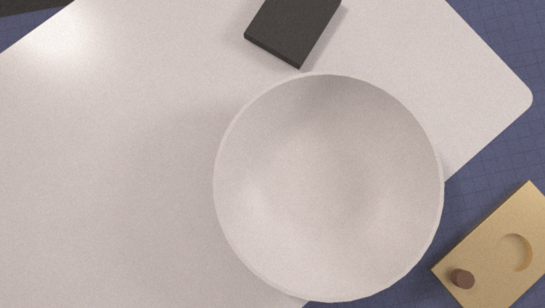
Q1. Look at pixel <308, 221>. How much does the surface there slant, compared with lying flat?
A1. ~0°

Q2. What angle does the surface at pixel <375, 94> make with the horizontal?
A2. ~62°

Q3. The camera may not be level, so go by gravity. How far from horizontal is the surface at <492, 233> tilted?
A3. ~0°

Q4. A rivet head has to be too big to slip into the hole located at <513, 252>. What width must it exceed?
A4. ~31 millimetres

